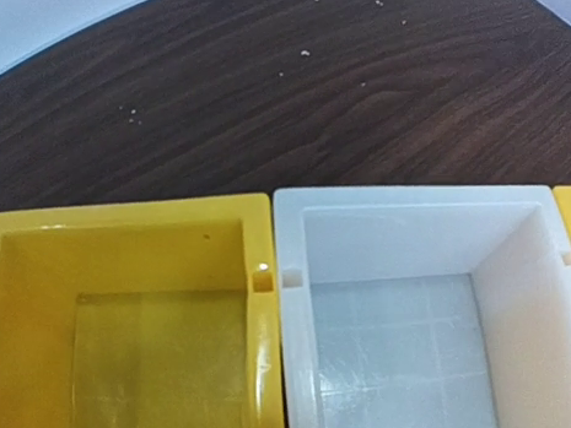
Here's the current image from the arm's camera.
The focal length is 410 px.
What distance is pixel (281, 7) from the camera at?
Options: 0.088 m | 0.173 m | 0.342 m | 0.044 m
0.342 m

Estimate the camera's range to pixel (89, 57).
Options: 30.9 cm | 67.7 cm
30.9 cm

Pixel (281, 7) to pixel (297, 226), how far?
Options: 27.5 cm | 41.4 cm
27.5 cm

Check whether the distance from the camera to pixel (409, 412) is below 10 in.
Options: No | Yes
Yes

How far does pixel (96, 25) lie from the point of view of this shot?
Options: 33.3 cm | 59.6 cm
33.3 cm

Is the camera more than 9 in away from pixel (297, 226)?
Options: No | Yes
No

